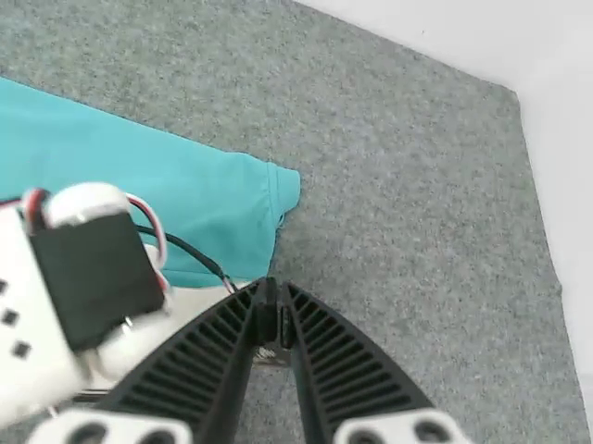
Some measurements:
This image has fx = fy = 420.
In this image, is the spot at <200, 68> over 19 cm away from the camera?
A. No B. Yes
B
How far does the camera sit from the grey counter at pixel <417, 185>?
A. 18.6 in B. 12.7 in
A
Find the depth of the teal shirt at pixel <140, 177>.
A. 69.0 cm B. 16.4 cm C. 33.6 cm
C
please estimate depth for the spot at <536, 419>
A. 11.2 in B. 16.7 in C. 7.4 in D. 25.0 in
B
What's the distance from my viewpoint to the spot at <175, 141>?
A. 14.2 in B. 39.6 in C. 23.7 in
A
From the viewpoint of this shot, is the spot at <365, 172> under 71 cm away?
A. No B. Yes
B
